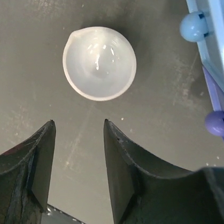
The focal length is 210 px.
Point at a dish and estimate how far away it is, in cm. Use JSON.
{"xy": [99, 62], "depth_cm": 18.9}
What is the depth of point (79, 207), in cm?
30.1
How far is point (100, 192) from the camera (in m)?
0.276
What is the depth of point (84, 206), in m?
0.296
